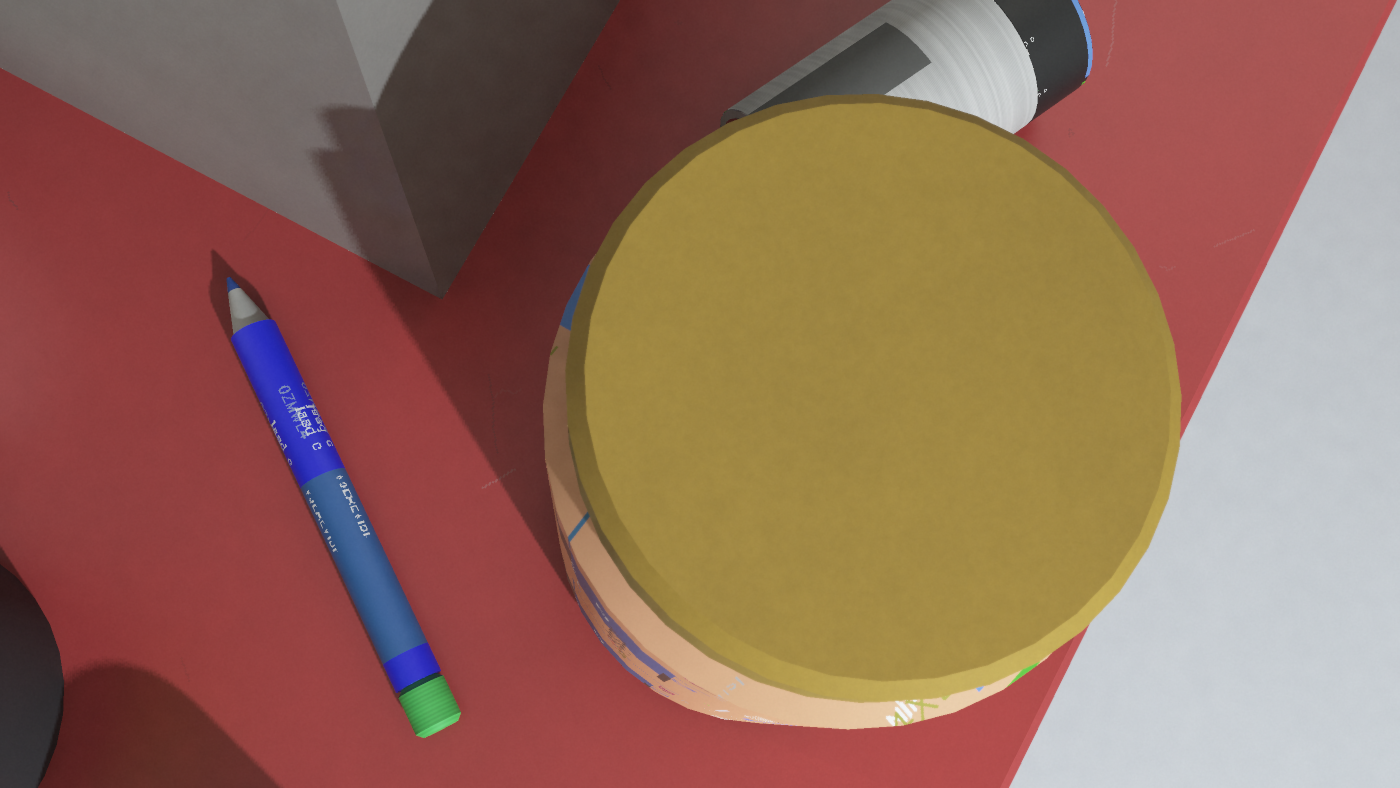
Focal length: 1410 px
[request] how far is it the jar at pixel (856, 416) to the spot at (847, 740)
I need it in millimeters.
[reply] approx. 118 mm
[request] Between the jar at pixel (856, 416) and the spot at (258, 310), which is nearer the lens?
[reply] the jar at pixel (856, 416)
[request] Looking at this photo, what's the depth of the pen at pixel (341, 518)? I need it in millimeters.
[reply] approx. 242 mm
